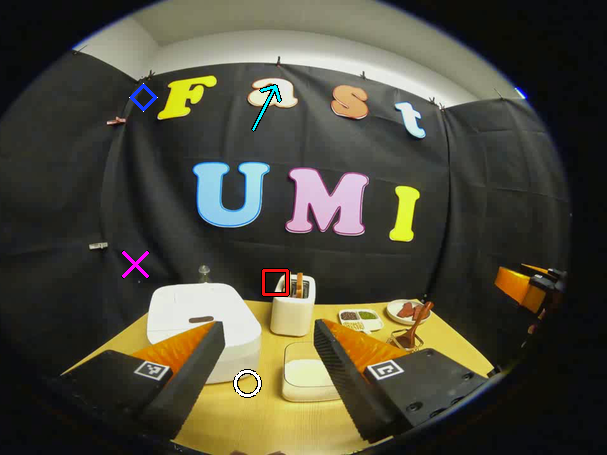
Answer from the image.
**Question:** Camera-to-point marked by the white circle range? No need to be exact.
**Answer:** 32 centimeters

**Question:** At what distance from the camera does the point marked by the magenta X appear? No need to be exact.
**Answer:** 69 centimeters

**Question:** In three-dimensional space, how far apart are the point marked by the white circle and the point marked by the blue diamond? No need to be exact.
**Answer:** 149 centimeters

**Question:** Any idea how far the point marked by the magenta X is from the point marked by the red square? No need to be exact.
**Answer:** 67 centimeters

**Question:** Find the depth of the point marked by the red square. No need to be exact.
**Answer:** 82 centimeters

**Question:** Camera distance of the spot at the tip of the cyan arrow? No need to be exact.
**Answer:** 75 centimeters

